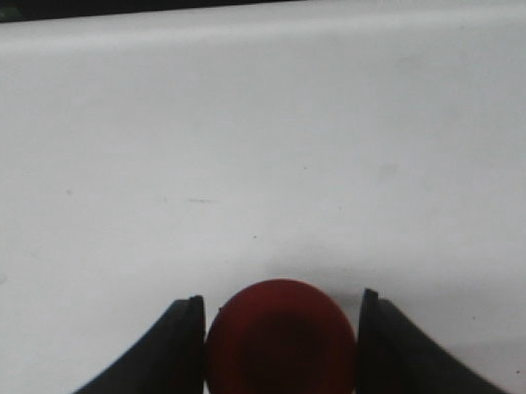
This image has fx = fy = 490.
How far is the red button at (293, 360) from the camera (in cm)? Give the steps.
Actual size: about 3.5 cm
Opposite edges: (207, 360), (353, 360)
Apparent size = 353 - 207 = 146 px
Depth = focal length * actual size / apparent size = 490 * 3.5 / 146 = 11.7 cm
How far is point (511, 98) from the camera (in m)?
0.226
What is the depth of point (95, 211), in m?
0.211
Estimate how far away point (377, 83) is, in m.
0.227
